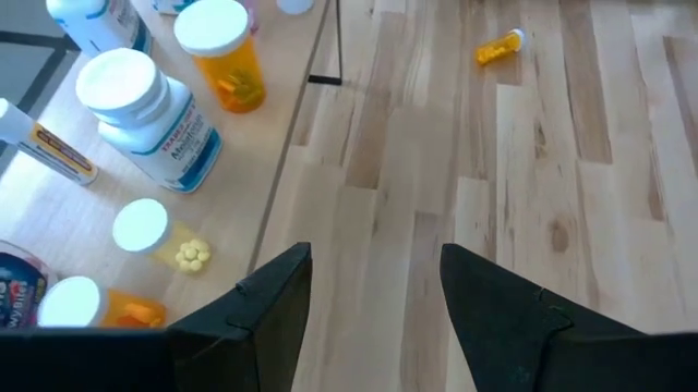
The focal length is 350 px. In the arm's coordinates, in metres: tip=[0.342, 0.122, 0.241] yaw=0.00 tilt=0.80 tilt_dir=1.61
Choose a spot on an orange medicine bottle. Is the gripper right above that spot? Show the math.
Orange medicine bottle: at (212, 23)
Going straight down, the gripper lands at: (375, 334)
Gap right in the picture ≈ -0.097 m
Gap up in the picture ≈ 0.163 m
Picture right, in the arm's axes = (cos(yaw), sin(yaw)) = (cos(0.00), sin(0.00)) = (1.000, 0.000)
Picture up, in the arm's axes = (-sin(yaw), cos(yaw)) = (0.000, 1.000)
Move = gap right × picture right + gap up × picture up = -0.097 × (1.000, 0.000) + 0.163 × (0.000, 1.000) = (-0.097, 0.163) m
Goal = tip + move = (0.342, 0.122) + (-0.097, 0.163) = (0.245, 0.285) m
Length of the move = √((-0.097)² + 0.163²) = 0.190 m
Lined up (within 0.02 m)? 0.190 ≥ 0.02, so no
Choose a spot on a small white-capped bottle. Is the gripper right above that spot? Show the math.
Small white-capped bottle: at (103, 23)
Going straight down, the gripper lands at: (375, 334)
Gap right in the picture ≈ -0.190 m
Gap up in the picture ≈ 0.194 m
Picture right, in the arm's axes = (cos(yaw), sin(yaw)) = (cos(0.00), sin(0.00)) = (1.000, 0.000)
Picture up, in the arm's axes = (-sin(yaw), cos(yaw)) = (0.000, 1.000)
Move = gap right × picture right + gap up × picture up = -0.190 × (1.000, 0.000) + 0.194 × (0.000, 1.000) = (-0.190, 0.194) m
Goal = tip + move = (0.342, 0.122) + (-0.190, 0.194) = (0.152, 0.316) m
Length of the move = √((-0.190)² + 0.194²) = 0.272 m
Lined up (within 0.02 m)? 0.272 ≥ 0.02, so no
